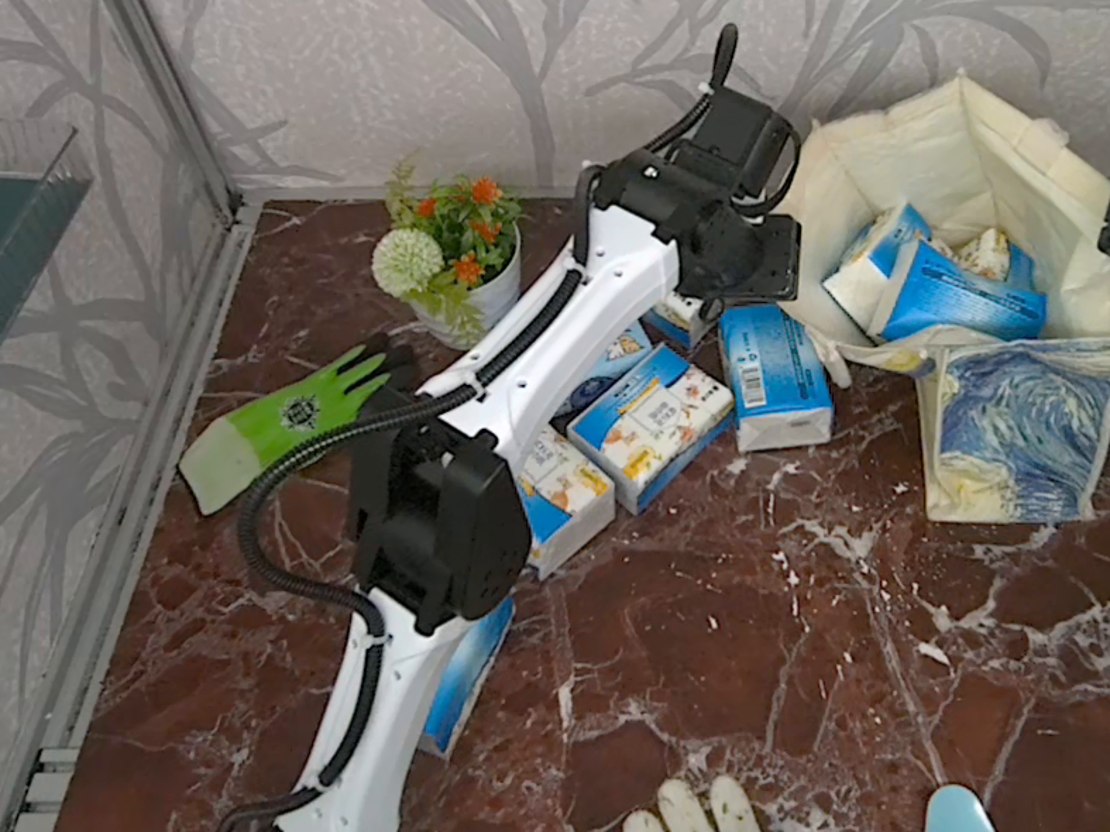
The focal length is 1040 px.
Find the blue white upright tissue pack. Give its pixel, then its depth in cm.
(776, 372), 97.4 cm
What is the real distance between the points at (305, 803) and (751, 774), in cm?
35.0
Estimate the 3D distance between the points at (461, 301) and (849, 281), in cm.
36.8
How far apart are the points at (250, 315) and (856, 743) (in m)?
0.756
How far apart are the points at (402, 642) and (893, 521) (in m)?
0.513
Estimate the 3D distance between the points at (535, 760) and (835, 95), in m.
0.752
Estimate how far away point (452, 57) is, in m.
1.130
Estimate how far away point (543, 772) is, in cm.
82.5
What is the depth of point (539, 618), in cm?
90.6
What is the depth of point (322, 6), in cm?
107.2
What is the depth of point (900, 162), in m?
1.018
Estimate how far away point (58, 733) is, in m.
0.868
